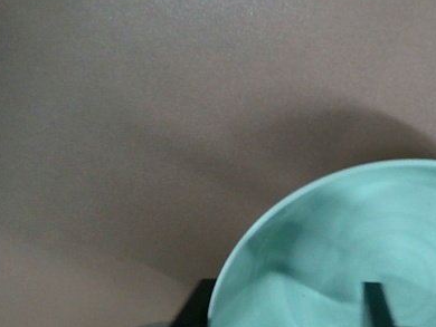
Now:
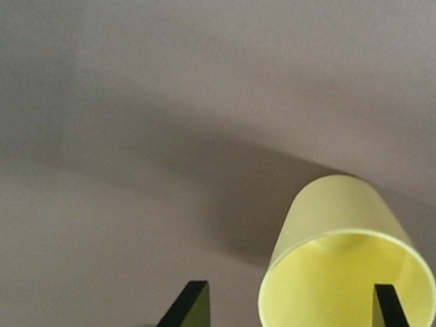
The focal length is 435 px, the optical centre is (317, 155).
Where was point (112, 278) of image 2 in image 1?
out of view
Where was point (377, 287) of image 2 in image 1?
on the gripper
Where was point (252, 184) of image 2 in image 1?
out of view
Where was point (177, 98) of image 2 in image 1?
out of view
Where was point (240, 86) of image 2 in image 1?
out of view
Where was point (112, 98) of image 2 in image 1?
out of view
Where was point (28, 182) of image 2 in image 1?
out of view
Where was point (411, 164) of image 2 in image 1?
out of view
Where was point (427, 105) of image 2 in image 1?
out of view
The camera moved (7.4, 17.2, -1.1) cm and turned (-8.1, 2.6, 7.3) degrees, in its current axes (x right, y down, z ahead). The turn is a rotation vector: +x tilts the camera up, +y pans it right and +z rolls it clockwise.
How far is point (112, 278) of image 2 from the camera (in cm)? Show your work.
Same point in image 1: out of view, so can't triangulate
Depth by eye ≈ 27.4 cm
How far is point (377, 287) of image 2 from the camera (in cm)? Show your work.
Same point in image 1: it moves with the camera, so can't triangulate
Depth by eye ≈ 15.2 cm
